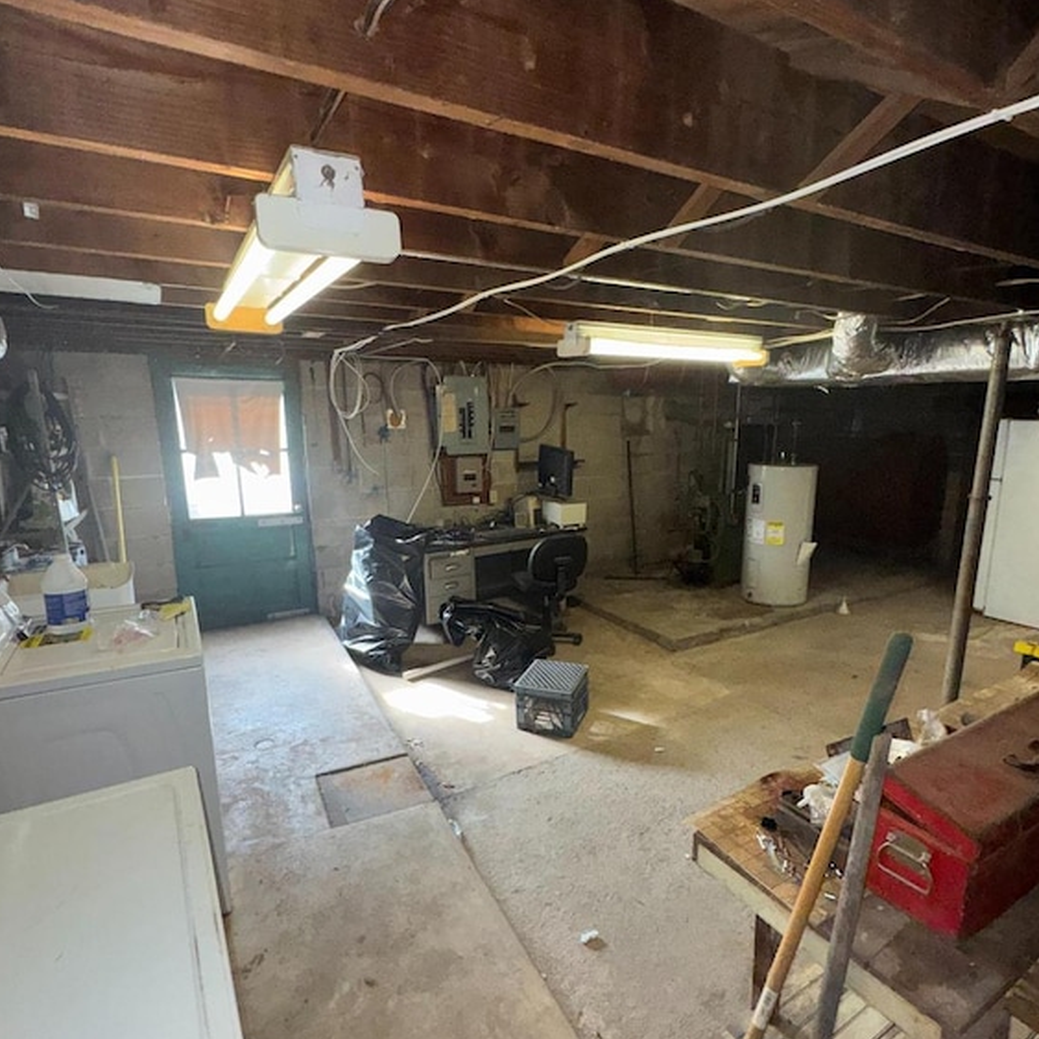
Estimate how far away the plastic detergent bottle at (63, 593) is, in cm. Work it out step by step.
Endpoints: (60, 553), (69, 635)
True size ~ 28.2 cm
Size in pixels = sqrt((69 - 60)**2 + (635 - 553)**2) = 82 px
Focal length ~ 640 px
Distance from the camera = focal length * true size / size in pixels = 640 * 28.2 / 82 = 220.1 cm
